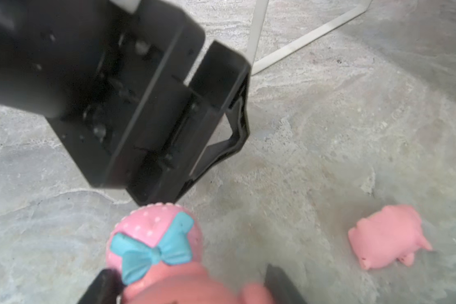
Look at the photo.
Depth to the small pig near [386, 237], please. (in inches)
6.6 inches

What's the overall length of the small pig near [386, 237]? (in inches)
1.7 inches

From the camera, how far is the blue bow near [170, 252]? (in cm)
8.3 centimeters

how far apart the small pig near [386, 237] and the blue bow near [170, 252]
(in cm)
15.4 centimeters

